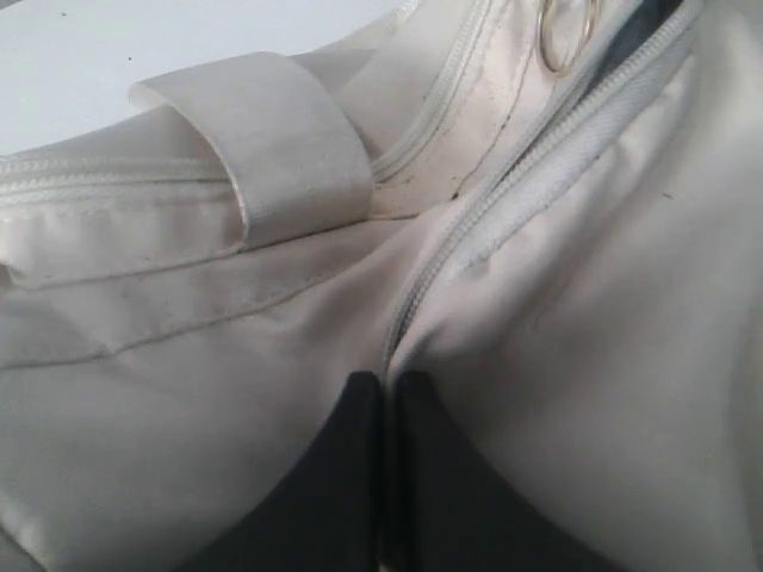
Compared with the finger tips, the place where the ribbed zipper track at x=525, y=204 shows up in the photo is higher.
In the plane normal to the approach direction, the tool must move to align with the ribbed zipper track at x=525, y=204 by 1.3 inches right and 1.4 inches up.
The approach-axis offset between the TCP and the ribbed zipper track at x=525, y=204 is 1.5 inches.
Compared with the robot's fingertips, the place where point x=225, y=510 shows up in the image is lower.
